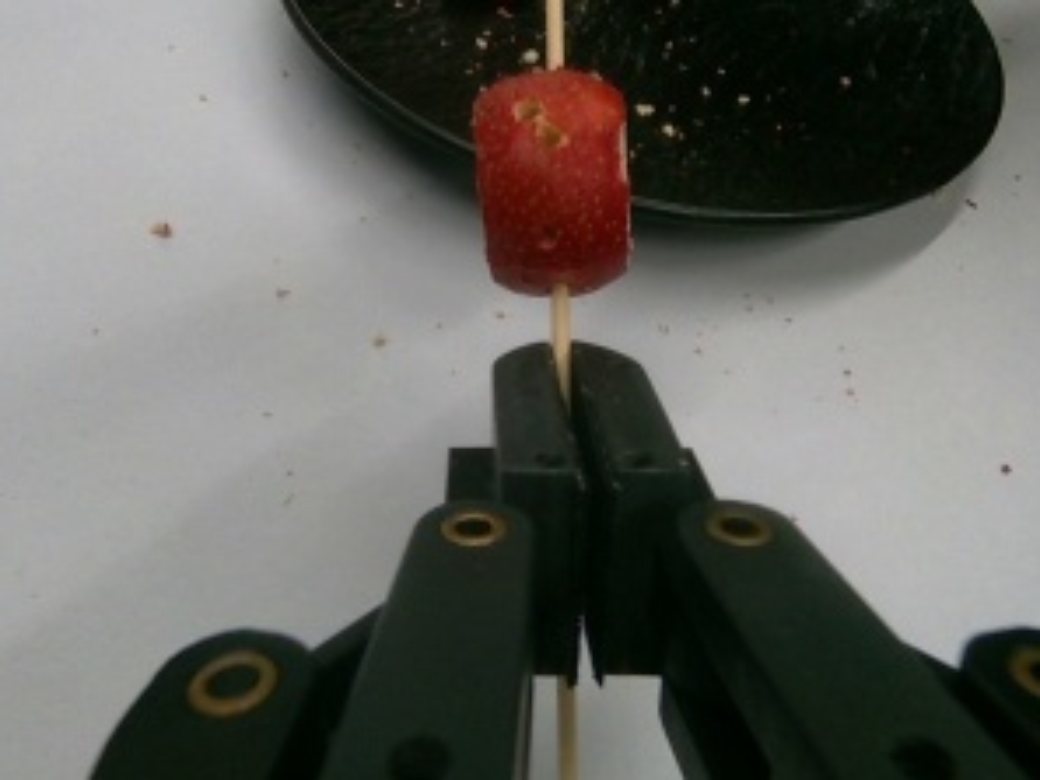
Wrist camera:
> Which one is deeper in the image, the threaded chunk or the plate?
plate
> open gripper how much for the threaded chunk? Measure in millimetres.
17
